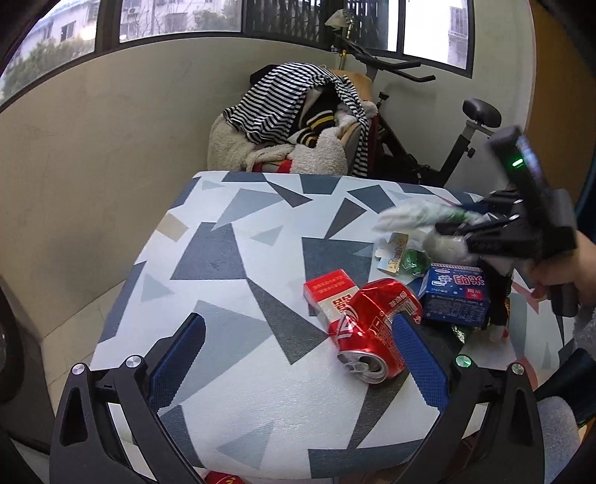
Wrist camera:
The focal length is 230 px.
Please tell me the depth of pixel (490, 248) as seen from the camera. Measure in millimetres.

About 155 mm.

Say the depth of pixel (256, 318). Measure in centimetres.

About 25.3 cm.

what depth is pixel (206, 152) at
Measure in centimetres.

About 93.8 cm.

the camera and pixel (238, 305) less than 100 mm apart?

No.

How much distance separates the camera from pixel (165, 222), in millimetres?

About 382 mm.

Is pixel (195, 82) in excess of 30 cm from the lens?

Yes.

